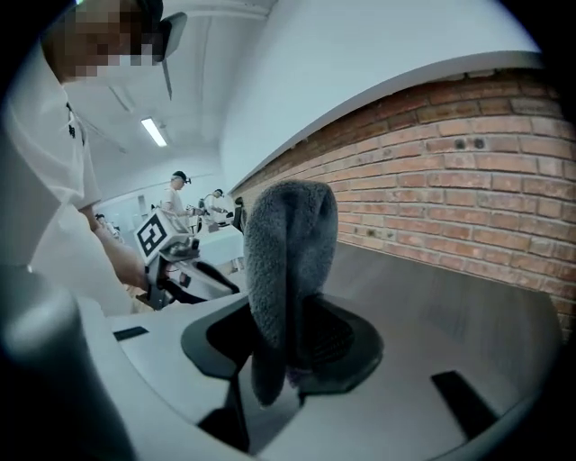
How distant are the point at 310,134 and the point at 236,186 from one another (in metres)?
2.292

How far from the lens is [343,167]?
0.678 m

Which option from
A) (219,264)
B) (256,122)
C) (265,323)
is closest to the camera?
(265,323)

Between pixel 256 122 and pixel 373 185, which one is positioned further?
pixel 256 122

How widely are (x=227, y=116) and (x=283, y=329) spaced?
10.553 feet

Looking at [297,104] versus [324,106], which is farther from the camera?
[297,104]

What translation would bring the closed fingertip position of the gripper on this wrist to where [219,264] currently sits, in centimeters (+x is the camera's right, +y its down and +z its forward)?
(-76.7, 34.0, 130.2)

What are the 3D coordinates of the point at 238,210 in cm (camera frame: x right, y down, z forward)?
(-111.8, -43.4, 297.8)

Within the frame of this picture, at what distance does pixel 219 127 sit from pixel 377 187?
12.784ft

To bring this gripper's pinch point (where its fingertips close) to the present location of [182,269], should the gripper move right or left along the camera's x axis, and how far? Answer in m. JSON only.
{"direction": "left", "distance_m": 0.146}

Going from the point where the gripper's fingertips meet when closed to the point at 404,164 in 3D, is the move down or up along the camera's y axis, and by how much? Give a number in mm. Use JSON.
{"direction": "up", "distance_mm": 313}

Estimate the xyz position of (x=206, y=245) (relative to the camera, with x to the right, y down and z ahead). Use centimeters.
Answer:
(-87.0, 17.1, 132.1)

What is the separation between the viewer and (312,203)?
0.082 metres

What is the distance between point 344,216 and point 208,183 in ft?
13.392

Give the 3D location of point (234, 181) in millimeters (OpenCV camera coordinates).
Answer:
(-1073, -958, 2536)

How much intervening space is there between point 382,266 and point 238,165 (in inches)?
87.06

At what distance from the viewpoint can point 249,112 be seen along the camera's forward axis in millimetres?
1216

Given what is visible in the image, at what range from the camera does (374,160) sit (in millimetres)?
519

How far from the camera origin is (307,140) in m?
0.838

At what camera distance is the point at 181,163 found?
310.3cm

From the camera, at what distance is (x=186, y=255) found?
198 millimetres

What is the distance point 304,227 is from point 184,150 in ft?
15.771

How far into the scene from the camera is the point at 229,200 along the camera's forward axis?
3765 millimetres

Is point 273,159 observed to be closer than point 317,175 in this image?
No

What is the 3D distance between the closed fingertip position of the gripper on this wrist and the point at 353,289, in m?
0.422

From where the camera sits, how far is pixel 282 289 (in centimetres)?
7.4

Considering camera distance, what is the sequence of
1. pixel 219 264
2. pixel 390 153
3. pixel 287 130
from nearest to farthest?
pixel 390 153
pixel 287 130
pixel 219 264
